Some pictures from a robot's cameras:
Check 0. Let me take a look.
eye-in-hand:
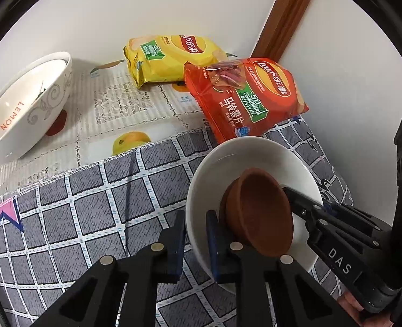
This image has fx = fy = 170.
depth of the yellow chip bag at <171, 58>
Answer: It's about 7.6 inches away.
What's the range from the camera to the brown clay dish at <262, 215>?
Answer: 4.8 inches, roughly.
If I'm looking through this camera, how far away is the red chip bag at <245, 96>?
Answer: It's about 6.5 inches away.
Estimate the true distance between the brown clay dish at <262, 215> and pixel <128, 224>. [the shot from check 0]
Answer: roughly 4.5 inches
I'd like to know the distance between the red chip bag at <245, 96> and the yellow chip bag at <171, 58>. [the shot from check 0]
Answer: Straight line: 4.6 inches.
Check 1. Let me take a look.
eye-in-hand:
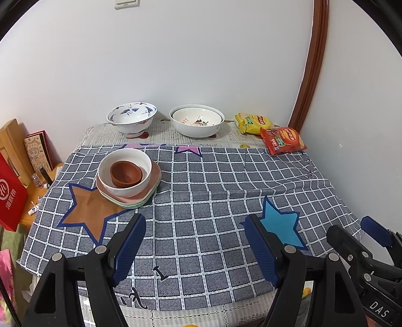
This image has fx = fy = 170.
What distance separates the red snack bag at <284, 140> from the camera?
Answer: It's roughly 21.8 inches from the lens.
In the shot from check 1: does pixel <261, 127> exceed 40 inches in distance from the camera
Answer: No.
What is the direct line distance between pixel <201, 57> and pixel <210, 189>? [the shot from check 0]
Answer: Just about 8.3 inches.
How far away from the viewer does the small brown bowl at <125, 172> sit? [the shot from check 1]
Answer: 13.7 inches or so.
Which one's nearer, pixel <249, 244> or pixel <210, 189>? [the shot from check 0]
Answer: The nearer one is pixel <249, 244>.
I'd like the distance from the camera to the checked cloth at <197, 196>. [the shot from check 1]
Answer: That's 14.3 inches.
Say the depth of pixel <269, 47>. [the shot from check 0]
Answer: It's about 13.6 inches away.
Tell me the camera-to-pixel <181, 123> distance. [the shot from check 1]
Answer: 20.0 inches from the camera.
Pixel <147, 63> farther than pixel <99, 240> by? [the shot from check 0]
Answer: About 2.5 inches further away.
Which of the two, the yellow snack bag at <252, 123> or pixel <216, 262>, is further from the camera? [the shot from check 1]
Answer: Looks like the yellow snack bag at <252, 123>.
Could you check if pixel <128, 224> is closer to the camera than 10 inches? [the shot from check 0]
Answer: Yes.
